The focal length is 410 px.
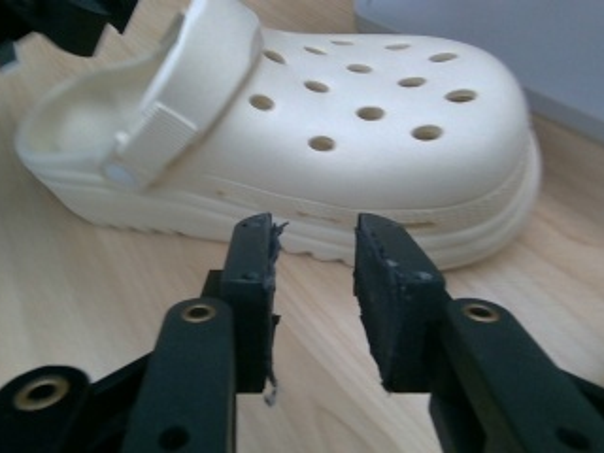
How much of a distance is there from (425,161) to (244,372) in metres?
0.084

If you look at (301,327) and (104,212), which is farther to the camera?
(104,212)

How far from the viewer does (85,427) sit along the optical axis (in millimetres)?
55

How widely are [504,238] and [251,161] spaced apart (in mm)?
108

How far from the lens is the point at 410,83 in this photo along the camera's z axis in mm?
155

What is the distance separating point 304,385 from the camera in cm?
16.9

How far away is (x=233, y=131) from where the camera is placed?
151 mm

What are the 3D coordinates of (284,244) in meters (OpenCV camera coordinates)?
(-0.009, 0.009, 0.196)

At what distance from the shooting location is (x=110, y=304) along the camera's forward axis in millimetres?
210

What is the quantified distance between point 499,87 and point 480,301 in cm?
10.4

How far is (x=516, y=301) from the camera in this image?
16.9cm

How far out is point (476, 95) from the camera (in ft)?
0.459

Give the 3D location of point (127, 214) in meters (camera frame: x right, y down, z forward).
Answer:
(-0.095, -0.007, 0.219)

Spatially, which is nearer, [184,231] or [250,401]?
[250,401]

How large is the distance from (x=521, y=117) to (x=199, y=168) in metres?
0.125

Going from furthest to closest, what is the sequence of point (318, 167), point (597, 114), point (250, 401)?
1. point (597, 114)
2. point (250, 401)
3. point (318, 167)

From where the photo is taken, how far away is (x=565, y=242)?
17.7cm

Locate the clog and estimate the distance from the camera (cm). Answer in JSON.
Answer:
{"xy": [374, 121], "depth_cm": 13.6}
